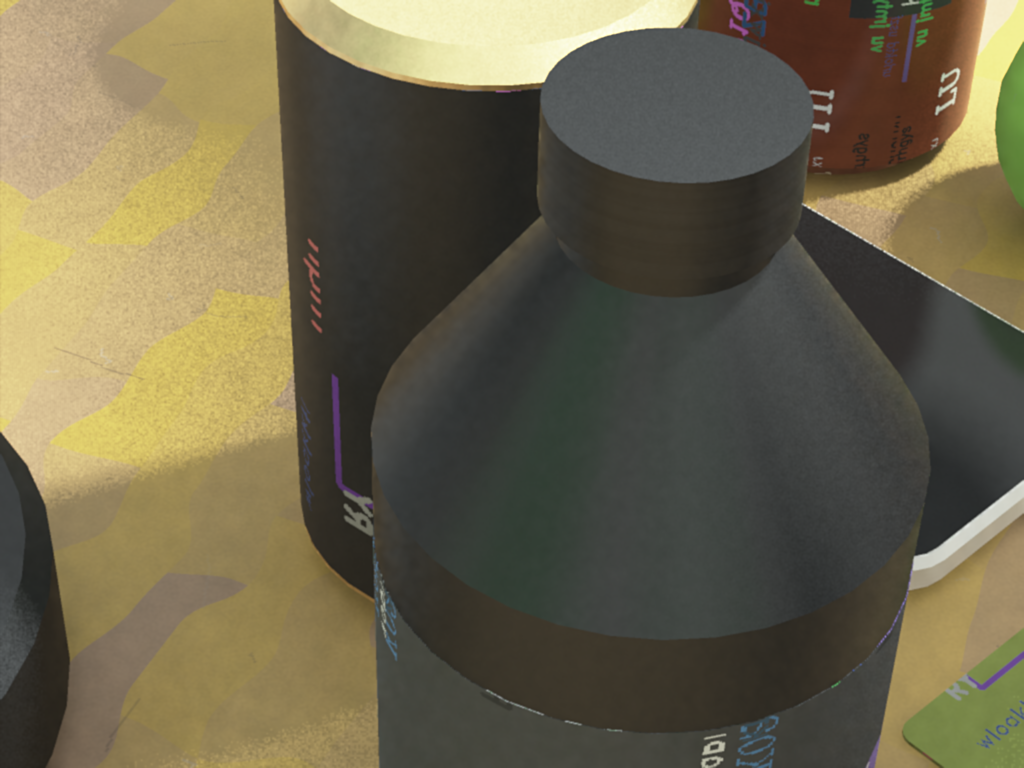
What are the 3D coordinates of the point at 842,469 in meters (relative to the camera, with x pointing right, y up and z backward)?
(0.038, -0.010, -0.268)

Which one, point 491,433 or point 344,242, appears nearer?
point 491,433

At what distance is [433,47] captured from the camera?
33.6 centimetres

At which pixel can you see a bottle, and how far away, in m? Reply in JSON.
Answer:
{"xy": [647, 453], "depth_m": 0.260}

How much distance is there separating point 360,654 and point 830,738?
14.0 cm

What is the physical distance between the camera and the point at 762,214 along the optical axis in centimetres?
25.1

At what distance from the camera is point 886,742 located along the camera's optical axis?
39.8 cm

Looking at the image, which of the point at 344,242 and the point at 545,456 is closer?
the point at 545,456

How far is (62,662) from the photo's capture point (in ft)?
1.283

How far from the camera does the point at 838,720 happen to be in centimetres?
28.5

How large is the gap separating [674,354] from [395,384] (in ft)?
0.145

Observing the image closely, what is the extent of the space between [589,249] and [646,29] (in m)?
0.029

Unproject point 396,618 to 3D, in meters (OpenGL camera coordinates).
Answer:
(-0.014, -0.029, -0.288)

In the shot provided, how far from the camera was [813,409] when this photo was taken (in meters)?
0.265

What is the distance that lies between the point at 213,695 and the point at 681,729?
0.487 ft

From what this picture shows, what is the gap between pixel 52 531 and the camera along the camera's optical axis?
1.416 feet

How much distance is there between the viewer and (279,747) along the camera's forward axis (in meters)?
0.394

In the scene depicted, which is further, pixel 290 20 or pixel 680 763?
pixel 290 20
